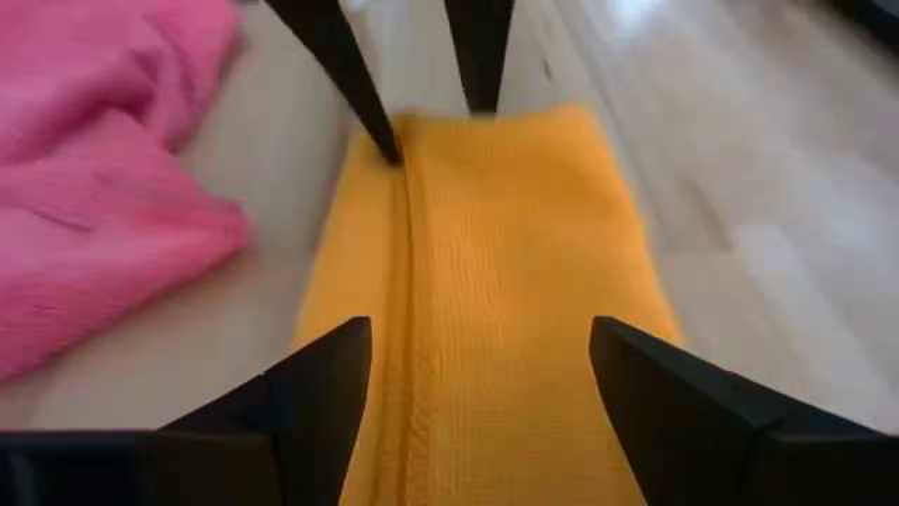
To move the pink towel at (x=117, y=231) farther from the frame's centre, would a left or right pan of the camera help?
Answer: Right
To push the pink towel at (x=117, y=231) off the nearer of the photo's left and right edges, which side of it do I poke, right or left?
Answer: Right
